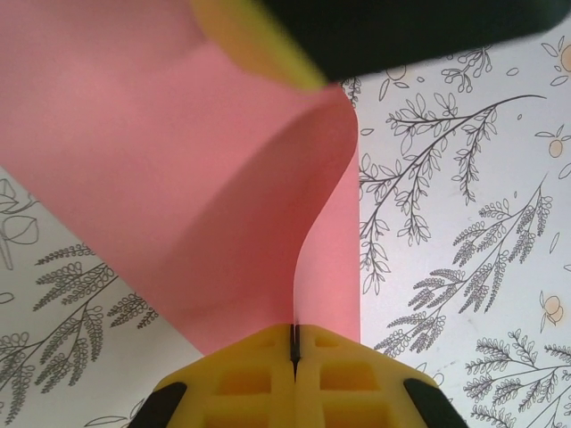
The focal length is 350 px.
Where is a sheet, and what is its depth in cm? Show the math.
Location: (179, 178)
Edges: (13, 177), (358, 177)
Size in pixels = 358 - 13 = 345 px
Real size ≈ 11.1 cm
Depth = focal length · real size / size in pixels = 350 · 11.1 / 345 = 11.3 cm
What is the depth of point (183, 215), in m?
0.11
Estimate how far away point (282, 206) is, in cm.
12.3
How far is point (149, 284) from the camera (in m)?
0.11
